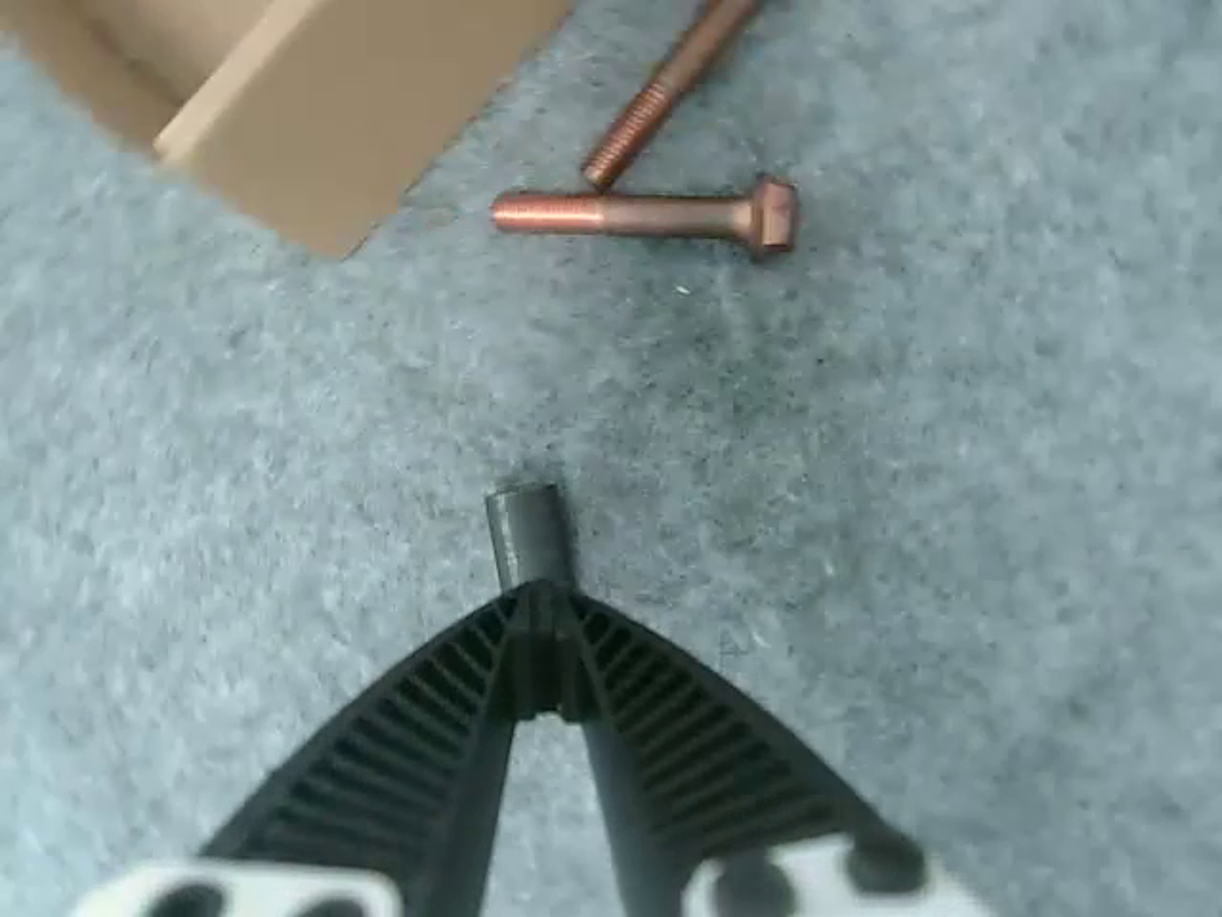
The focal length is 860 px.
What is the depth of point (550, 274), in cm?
21.8
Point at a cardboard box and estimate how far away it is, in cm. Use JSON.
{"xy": [302, 109], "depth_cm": 17.9}
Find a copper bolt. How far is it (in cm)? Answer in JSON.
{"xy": [760, 218], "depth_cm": 19.3}
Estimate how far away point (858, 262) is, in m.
0.203
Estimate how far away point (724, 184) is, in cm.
21.1
